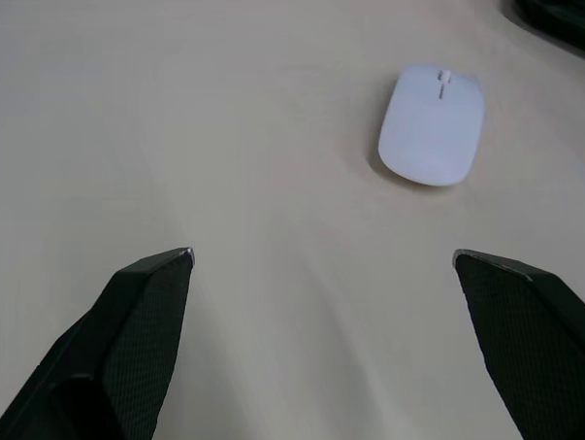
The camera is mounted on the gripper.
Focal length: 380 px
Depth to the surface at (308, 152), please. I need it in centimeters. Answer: 23.7
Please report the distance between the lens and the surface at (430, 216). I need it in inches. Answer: 8.3
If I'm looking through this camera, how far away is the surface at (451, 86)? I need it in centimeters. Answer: 25.3
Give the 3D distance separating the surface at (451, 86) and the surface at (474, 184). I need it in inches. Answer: 2.8
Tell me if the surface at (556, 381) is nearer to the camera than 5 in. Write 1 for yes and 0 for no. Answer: 1
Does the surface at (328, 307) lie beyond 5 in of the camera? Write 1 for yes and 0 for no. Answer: 1
